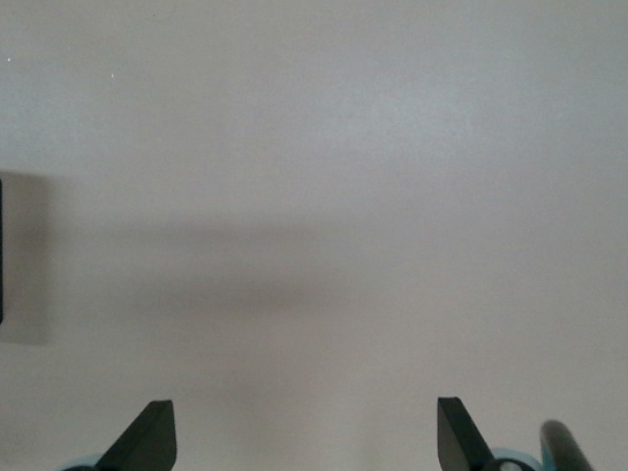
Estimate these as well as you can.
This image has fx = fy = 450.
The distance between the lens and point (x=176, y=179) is 62.6 cm.
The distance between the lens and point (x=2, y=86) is 61.8 cm.
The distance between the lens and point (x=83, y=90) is 61.3 cm.
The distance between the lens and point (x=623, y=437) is 65.1 cm.
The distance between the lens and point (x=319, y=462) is 68.6 cm.
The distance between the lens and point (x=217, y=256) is 64.0 cm.
